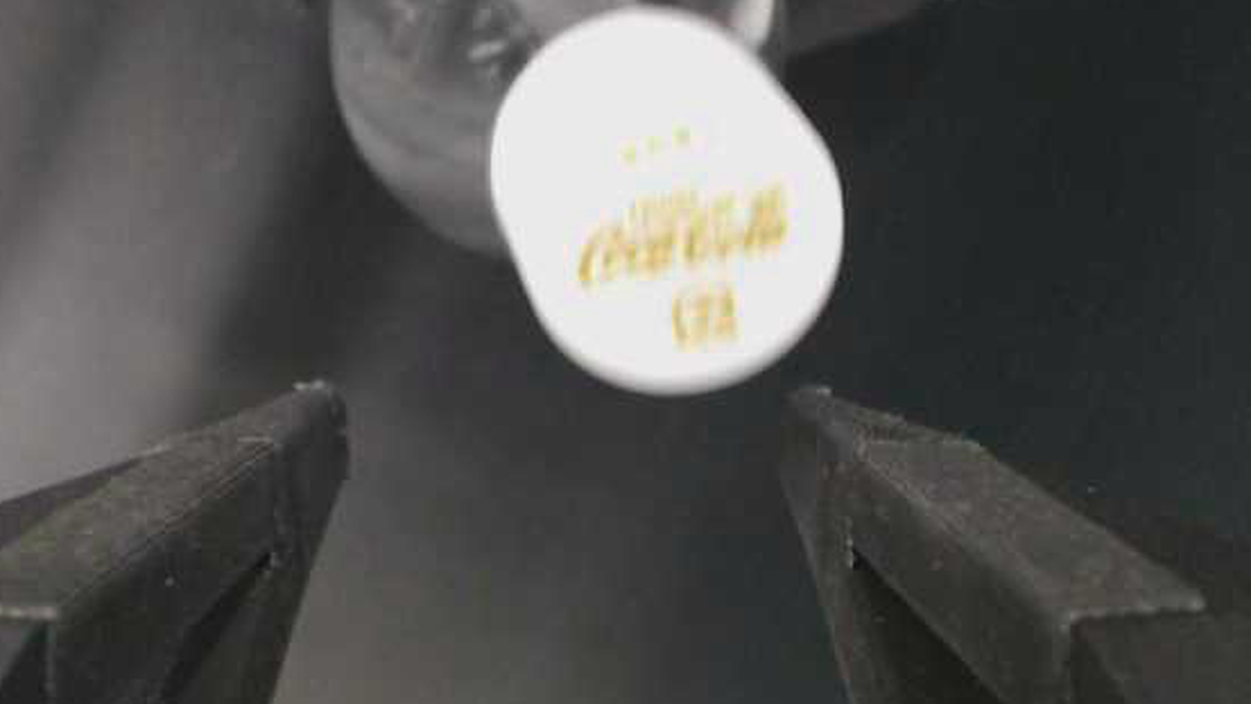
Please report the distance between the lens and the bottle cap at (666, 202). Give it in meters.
0.144
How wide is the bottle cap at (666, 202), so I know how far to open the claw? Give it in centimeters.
3.3
